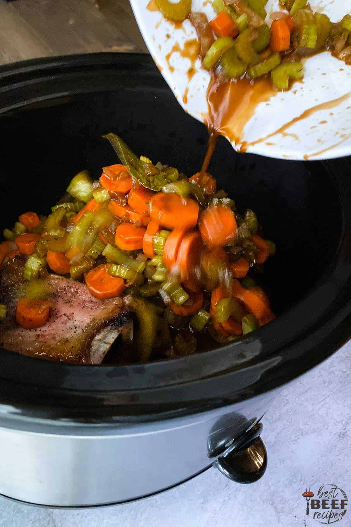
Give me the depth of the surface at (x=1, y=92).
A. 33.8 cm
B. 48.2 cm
B. 48.2 cm

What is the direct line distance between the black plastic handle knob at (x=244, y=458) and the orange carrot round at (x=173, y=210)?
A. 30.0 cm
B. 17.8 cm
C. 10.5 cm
B. 17.8 cm

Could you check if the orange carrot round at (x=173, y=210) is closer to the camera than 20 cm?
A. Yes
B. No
B. No

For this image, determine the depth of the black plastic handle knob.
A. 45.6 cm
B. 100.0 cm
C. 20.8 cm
A. 45.6 cm

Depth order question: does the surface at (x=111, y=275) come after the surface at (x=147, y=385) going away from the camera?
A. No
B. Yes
B. Yes

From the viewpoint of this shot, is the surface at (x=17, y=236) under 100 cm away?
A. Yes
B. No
A. Yes

